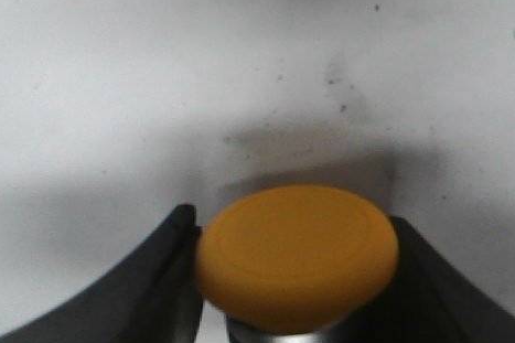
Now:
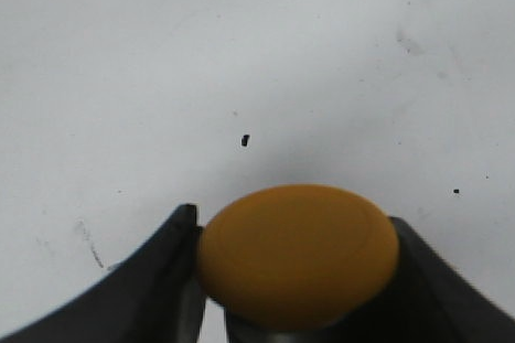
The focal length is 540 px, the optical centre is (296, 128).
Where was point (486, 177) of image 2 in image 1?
out of view
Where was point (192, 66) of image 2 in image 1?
out of view
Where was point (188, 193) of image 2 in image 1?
out of view
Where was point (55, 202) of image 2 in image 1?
out of view
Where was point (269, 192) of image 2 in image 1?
moved
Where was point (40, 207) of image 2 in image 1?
out of view
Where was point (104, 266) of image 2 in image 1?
out of view
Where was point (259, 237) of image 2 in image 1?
moved
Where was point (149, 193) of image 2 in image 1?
out of view
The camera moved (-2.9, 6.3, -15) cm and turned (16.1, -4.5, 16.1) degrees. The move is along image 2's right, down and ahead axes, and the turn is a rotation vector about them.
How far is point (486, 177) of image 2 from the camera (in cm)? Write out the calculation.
In image 1: out of view, so can't triangulate
Estimated depth ≈ 26.3 cm
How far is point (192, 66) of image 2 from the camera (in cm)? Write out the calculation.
In image 1: out of view, so can't triangulate
Estimated depth ≈ 26.5 cm
